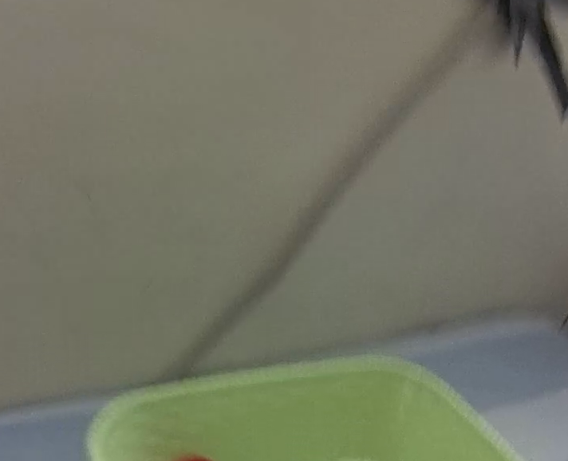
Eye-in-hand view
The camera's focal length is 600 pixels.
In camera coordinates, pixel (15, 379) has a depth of 0.284 meters.
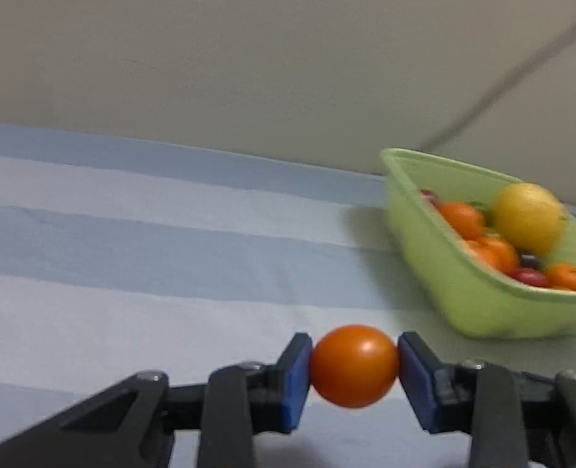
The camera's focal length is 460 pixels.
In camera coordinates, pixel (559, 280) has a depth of 0.293 meters.
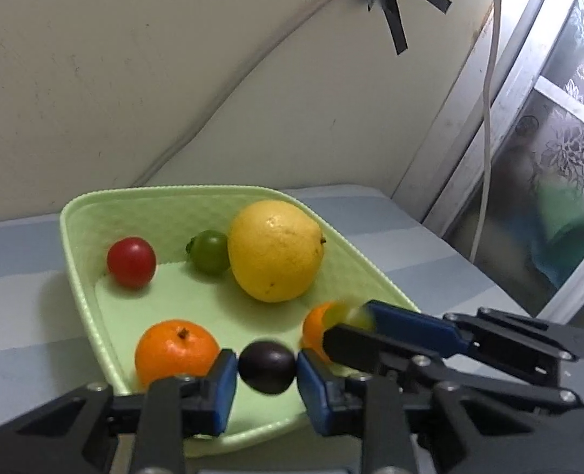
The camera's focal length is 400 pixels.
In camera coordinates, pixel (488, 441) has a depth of 0.062 meters.
